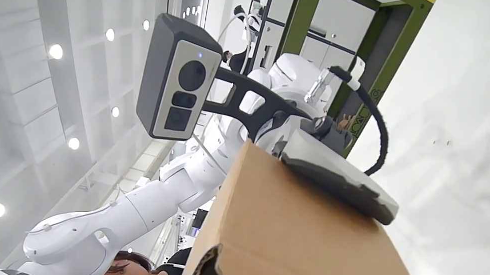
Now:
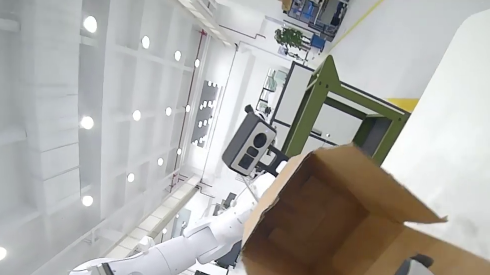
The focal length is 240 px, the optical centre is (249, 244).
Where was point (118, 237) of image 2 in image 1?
[114, 181]
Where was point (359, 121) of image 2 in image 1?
[371, 13]
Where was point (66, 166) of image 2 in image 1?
[43, 106]
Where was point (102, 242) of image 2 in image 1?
[99, 187]
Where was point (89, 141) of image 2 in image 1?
[62, 74]
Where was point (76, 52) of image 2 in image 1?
out of view
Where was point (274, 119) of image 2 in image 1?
[267, 19]
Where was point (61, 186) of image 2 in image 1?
[43, 130]
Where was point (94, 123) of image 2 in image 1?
[64, 52]
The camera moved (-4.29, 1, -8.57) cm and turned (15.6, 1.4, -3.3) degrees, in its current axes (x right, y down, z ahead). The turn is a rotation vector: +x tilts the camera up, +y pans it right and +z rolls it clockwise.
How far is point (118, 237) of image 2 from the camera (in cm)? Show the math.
Match in image 1: (114, 181)
Lens distortion: small
Corrected for the turn = (114, 181) rotated by (-15.6, -1.4, 3.3) degrees = (113, 240)
Shift in x = 113 - 118 = -5 px, too small to triangulate
Estimated depth: about 512.9 cm
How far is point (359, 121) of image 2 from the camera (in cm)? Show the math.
Match in image 1: (371, 13)
Lens distortion: too large to triangulate
Estimated depth: about 101.8 cm
